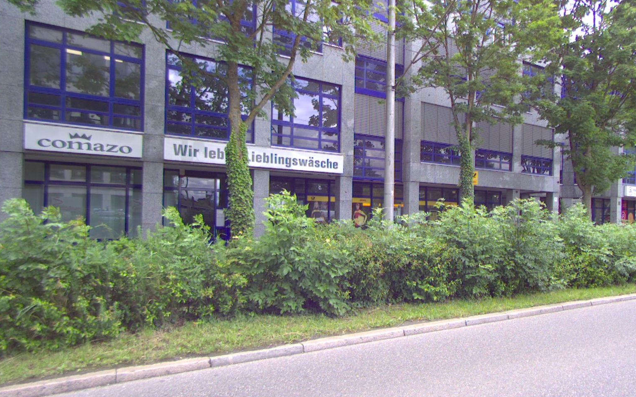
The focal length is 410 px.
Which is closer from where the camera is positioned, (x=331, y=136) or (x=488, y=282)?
(x=488, y=282)

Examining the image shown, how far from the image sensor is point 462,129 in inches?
583

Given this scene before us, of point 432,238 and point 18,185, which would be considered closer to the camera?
point 432,238

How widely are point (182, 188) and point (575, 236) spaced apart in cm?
1387

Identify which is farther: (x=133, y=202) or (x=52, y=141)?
(x=133, y=202)

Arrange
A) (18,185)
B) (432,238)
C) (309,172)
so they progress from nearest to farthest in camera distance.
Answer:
(432,238), (18,185), (309,172)

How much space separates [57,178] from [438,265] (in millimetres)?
14008

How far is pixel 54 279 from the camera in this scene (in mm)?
4334

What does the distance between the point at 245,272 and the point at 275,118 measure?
11286mm

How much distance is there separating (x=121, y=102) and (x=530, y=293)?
12.9 meters

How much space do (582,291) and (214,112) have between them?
41.0 feet

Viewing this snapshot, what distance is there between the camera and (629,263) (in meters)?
8.76

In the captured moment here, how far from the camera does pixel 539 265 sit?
7845 mm

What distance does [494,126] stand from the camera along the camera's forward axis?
71.7ft

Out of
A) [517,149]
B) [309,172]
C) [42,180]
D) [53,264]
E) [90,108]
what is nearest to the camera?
[53,264]

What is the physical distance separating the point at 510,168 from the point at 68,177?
20.9m

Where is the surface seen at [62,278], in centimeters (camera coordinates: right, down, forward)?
(-262, 80, 434)

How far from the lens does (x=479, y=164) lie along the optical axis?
2129 cm

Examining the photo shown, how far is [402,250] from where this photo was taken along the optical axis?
6.59 m

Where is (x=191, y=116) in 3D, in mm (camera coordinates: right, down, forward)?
(-4374, -2732, 14633)

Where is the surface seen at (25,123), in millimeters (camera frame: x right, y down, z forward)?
(-8285, -2042, 12238)

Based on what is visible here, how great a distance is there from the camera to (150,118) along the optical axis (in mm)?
13869

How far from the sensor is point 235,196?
10858 mm
